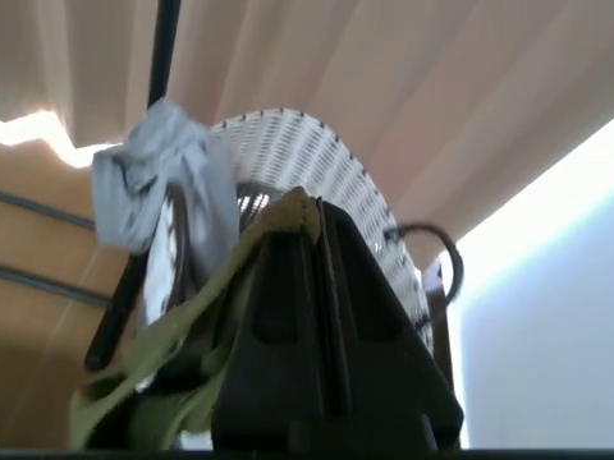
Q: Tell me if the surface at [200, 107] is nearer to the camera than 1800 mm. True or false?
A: true
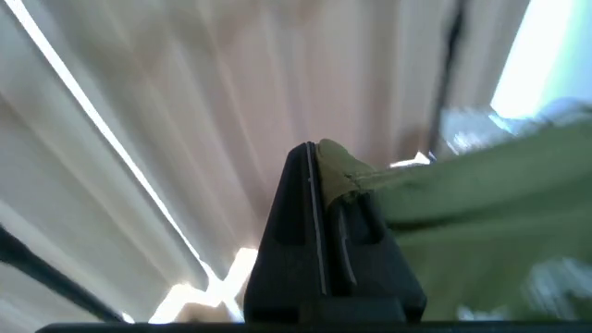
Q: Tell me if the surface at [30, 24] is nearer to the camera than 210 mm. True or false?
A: false
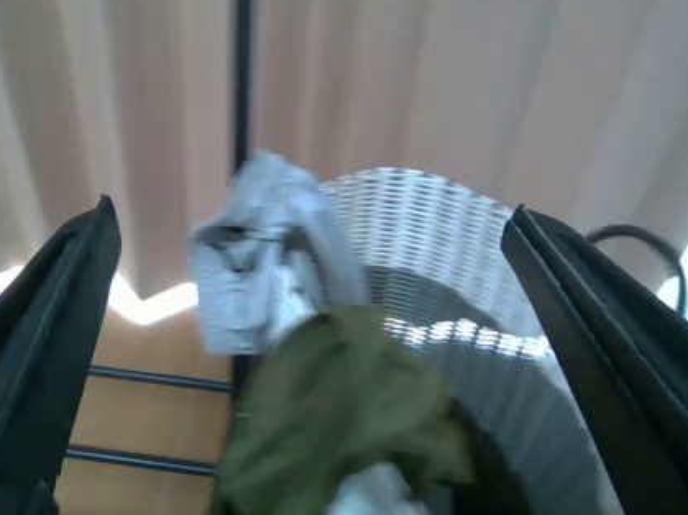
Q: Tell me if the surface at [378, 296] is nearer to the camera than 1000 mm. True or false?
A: true
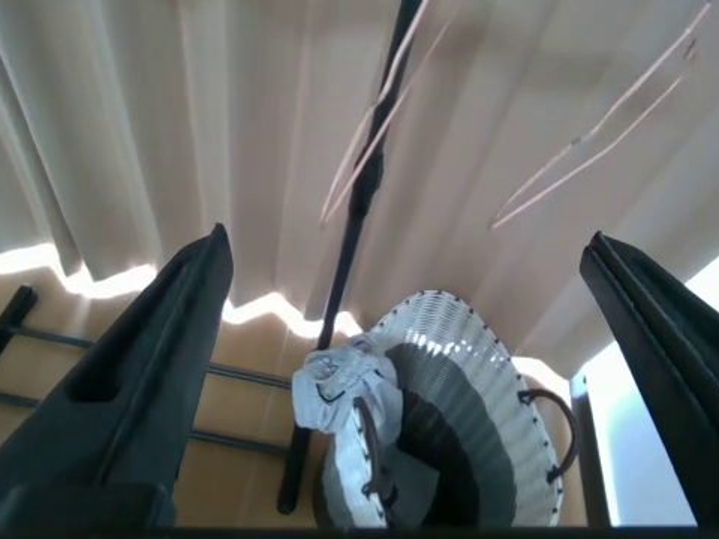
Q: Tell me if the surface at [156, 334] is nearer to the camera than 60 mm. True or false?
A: false
